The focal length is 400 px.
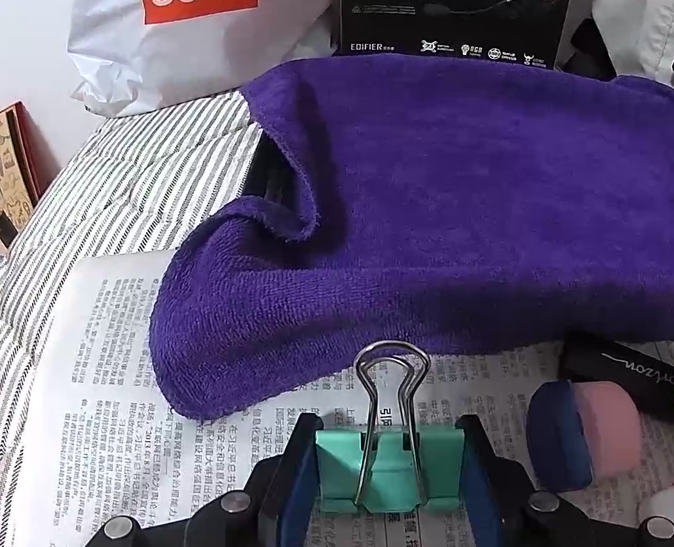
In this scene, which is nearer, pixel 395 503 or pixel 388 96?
pixel 395 503

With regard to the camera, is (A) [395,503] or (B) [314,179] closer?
(A) [395,503]

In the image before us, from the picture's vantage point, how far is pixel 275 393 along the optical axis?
5.20 inches

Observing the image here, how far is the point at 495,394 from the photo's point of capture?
12.7 centimetres

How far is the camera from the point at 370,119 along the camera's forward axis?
0.246m

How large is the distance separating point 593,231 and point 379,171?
115 mm

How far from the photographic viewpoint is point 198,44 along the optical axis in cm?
26.4

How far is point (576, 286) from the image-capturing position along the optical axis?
0.112 meters

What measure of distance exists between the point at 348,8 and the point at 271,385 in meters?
0.331

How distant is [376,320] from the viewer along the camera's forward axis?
0.394 feet

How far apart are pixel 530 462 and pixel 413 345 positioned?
5.6cm

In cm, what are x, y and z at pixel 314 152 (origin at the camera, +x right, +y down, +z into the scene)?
(-1.3, -6.4, 20.7)

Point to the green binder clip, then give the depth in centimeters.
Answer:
(387, 468), 9.8 centimeters

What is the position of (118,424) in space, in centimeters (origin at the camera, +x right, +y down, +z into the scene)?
(-8.3, 5.3, 12.6)

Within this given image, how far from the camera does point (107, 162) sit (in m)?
0.265

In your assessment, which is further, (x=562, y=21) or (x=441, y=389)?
(x=562, y=21)

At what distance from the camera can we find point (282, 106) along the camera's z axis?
0.202 m

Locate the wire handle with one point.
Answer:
(390, 376)

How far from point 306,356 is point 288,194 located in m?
0.068
